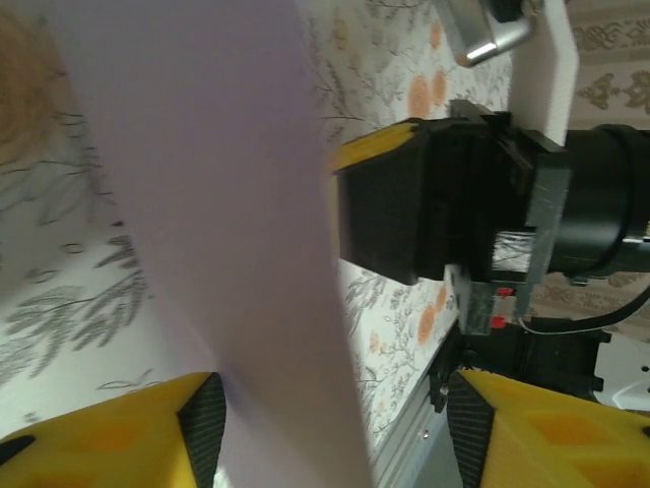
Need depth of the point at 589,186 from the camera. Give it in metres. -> 0.14 metres.
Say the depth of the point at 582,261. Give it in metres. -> 0.15 metres.
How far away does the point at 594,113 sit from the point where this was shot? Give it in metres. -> 0.57 metres.
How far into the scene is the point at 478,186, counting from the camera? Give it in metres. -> 0.15 metres.
